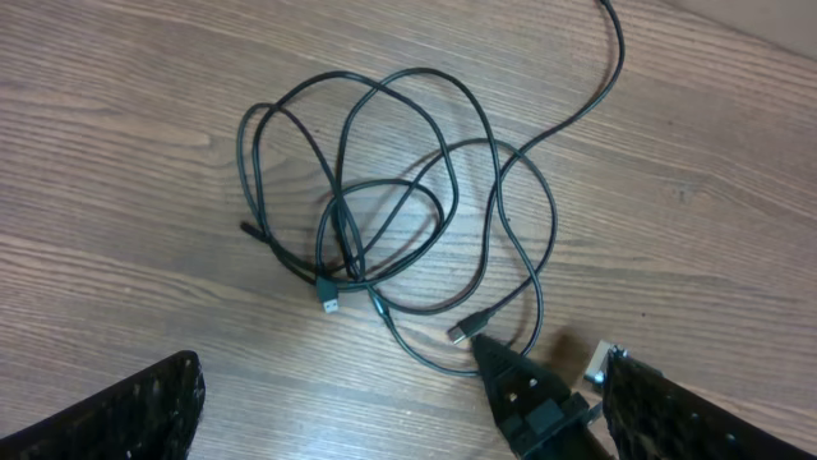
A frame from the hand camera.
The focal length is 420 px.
fingertip-to-small plug @ (x=327, y=289) lateral offset: Left 7.1 cm
the small plug @ (x=327, y=289) forward distance from tips along the gripper's pointing direction: 23.0 cm
